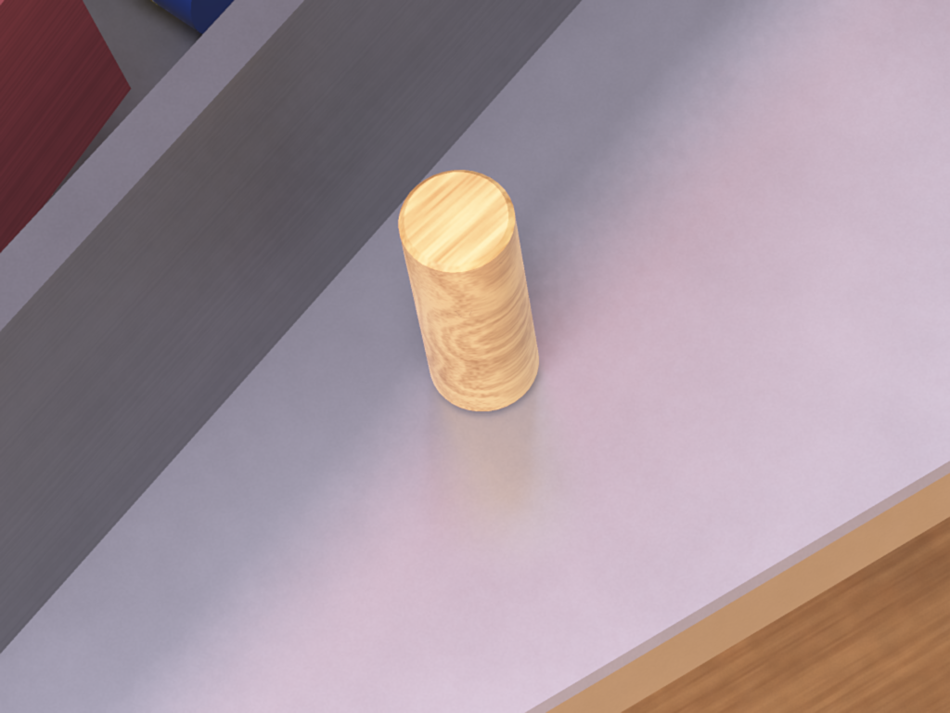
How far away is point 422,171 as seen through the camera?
3.616 ft

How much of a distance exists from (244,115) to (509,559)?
5.33 inches

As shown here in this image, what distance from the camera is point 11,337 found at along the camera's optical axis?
3.164ft

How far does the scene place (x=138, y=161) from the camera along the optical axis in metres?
0.975

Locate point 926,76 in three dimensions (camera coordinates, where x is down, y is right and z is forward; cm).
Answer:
(-7.3, 11.8, 110.6)

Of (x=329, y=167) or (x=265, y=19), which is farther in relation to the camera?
(x=329, y=167)

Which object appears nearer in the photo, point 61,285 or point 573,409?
point 61,285

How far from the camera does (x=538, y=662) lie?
104.0cm

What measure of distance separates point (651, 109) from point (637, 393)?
0.272ft

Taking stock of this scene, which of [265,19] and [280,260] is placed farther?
[280,260]

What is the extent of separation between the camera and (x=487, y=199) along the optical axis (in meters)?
1.012

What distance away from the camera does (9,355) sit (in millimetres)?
969

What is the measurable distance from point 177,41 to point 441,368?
0.132 meters

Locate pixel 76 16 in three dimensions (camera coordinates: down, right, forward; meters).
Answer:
(-0.081, -0.095, 1.015)

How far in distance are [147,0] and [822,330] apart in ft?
0.675

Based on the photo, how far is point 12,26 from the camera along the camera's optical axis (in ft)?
3.266

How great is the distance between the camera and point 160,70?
3.688 feet
